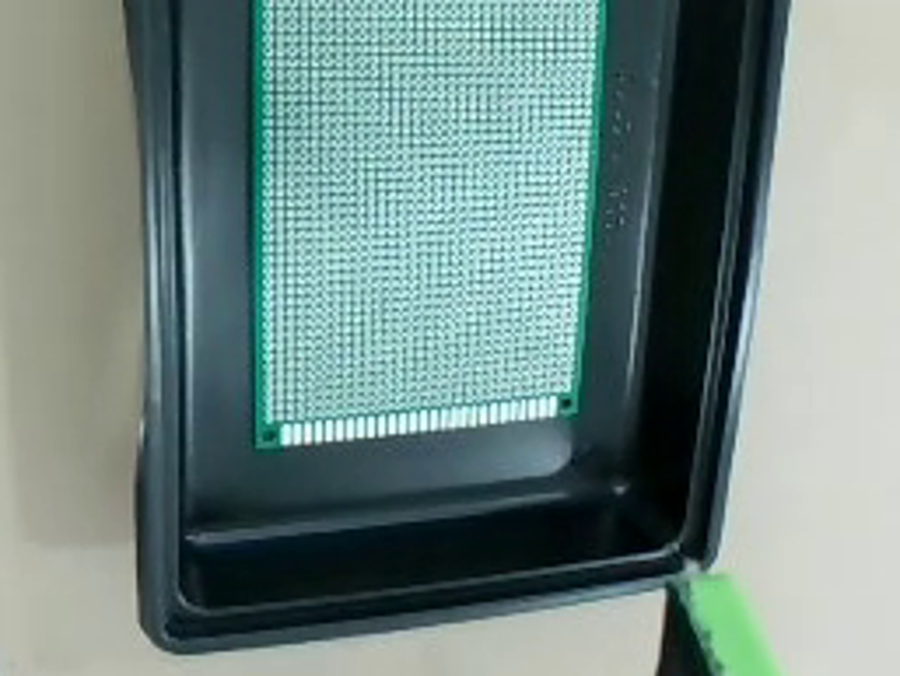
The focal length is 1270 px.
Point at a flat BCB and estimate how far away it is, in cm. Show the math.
Position in the image: (428, 173)
Edge pixels: (253, 182), (597, 182)
Apparent span = 597 - 253 = 344 px
Real span ≈ 7.8 cm
Distance = focal length × real span / apparent span = 1270 × 7.8 / 344 = 28.8 cm
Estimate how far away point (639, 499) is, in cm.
29.7
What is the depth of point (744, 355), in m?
0.270
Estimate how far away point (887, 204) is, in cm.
31.2
